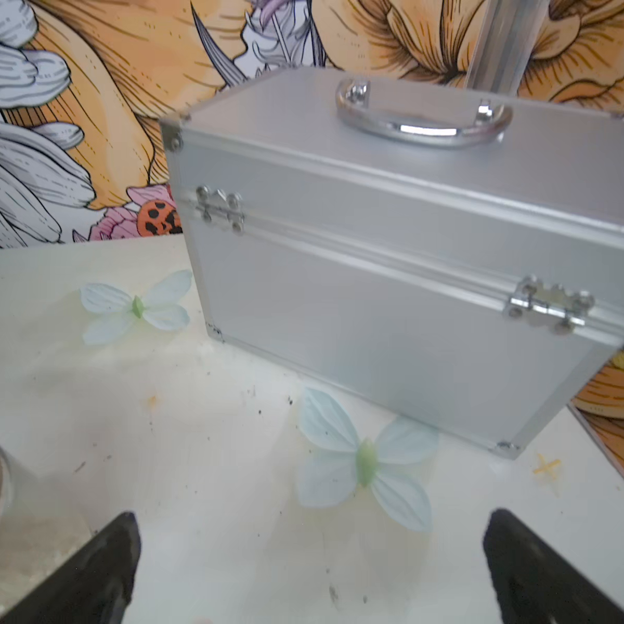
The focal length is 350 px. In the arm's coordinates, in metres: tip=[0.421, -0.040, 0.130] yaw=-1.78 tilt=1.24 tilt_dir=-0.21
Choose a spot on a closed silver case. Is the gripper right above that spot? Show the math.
Closed silver case: pixel (416, 271)
Spot straight below the gripper: (309, 605)
Error right in the image ≈ 0.051 m
Error up in the image ≈ 0.113 m
Image right, in the arm's axes = (cos(yaw), sin(yaw)) = (cos(-1.78), sin(-1.78)) = (-0.208, -0.978)
Image up, in the arm's axes = (-sin(yaw), cos(yaw)) = (0.978, -0.208)
Move = error right × image right + error up × image up = 0.051 × (-0.208, -0.978) + 0.113 × (0.978, -0.208) = (0.100, -0.073) m
New position = tip + move = (0.421, -0.040) + (0.100, -0.073) = (0.521, -0.113) m
Length of the move = √(0.100² + (-0.073)²) = 0.124 m
Lined up (within 0.02 m)? 0.124 ≥ 0.02, so no
